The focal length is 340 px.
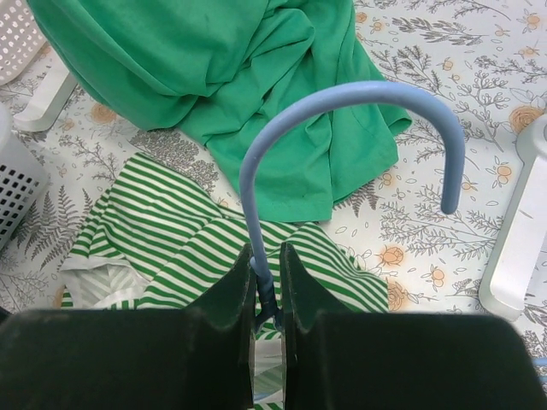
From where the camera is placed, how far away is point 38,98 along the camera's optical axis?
424mm

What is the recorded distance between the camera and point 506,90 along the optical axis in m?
0.37

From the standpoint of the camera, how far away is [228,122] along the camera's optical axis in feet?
1.23

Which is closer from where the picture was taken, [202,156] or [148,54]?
[148,54]

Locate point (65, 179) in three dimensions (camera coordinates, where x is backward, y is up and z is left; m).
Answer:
(-0.405, 0.035, 0.254)

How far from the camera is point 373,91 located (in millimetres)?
74

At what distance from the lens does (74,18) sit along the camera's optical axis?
23.3 centimetres

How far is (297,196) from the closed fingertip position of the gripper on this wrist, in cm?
19.3

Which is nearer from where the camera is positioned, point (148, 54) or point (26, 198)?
point (148, 54)

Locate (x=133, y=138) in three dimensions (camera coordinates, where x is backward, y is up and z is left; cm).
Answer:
(-41.1, 8.6, 17.2)

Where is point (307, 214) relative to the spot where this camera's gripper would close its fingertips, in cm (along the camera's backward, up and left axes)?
(-18.6, 1.3, -3.5)

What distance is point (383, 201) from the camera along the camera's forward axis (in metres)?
0.35

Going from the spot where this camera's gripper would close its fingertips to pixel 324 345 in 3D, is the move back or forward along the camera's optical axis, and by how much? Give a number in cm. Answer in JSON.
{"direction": "back", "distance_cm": 11.6}

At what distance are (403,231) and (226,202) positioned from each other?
18.8cm

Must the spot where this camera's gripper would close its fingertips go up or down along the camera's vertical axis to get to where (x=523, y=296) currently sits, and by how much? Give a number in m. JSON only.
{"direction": "down", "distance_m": 0.057}

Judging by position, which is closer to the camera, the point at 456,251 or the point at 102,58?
the point at 102,58

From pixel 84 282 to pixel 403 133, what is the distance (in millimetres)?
373

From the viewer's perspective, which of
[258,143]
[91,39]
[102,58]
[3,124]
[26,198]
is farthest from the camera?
[26,198]

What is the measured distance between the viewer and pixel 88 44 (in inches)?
10.26

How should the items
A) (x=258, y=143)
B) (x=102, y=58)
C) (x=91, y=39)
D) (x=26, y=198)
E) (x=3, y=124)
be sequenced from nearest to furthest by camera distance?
(x=258, y=143)
(x=91, y=39)
(x=102, y=58)
(x=3, y=124)
(x=26, y=198)

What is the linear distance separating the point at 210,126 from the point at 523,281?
34.0cm

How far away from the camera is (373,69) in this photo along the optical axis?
1.241 ft

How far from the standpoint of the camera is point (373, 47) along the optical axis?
408 mm

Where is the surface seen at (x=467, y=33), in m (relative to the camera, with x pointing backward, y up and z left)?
(-0.397, 0.210, -0.232)

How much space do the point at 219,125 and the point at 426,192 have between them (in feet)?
0.77

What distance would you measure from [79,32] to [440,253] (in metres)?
0.36

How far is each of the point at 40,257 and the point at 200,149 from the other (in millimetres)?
219
